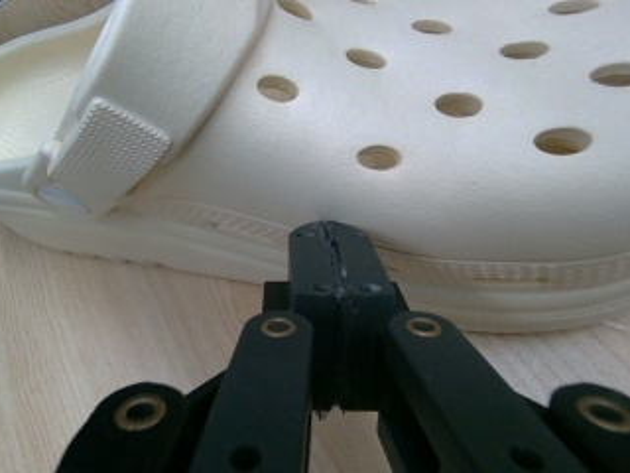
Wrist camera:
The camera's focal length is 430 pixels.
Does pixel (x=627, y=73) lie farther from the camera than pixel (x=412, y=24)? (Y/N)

N

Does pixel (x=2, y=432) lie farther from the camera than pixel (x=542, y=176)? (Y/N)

Y

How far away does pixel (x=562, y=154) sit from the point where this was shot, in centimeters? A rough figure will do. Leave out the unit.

10

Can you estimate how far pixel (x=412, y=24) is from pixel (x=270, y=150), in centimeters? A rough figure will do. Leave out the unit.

8

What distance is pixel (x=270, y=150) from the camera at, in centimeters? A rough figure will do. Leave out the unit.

10

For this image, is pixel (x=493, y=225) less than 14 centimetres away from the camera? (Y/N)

Y

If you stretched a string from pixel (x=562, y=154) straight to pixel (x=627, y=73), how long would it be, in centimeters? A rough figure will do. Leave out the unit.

3

